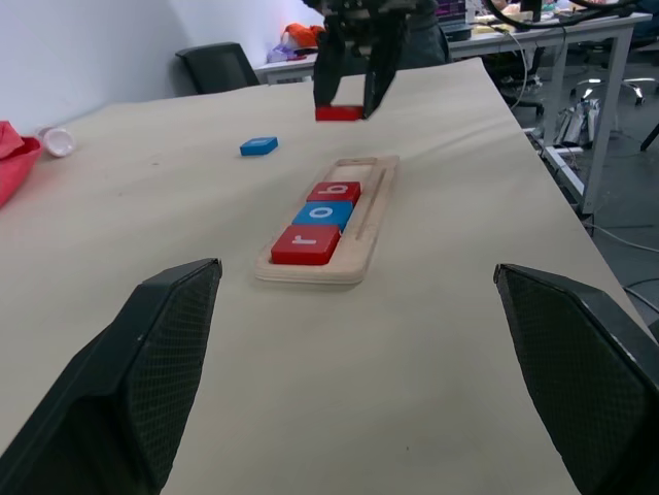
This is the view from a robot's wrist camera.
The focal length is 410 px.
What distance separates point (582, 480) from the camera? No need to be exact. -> Close to 69 millimetres.
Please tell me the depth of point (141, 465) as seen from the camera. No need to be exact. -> Its depth is about 62 millimetres.
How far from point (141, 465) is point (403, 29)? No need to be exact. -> Approximately 301 millimetres.
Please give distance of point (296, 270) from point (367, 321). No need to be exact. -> 48 millimetres or so.
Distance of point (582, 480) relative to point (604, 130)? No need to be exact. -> About 1548 millimetres.
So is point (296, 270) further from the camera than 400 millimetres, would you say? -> Nope
